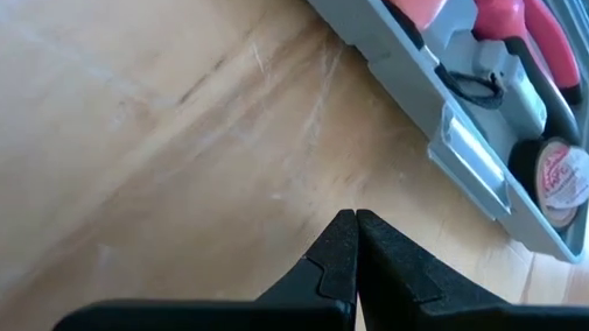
[INFO] point (207, 47) camera range: 0.10 meters
[INFO] the tape roll at (558, 169) compared to point (379, 208), nearer: point (379, 208)
[INFO] distance from point (247, 297) to point (554, 203): 0.14 meters
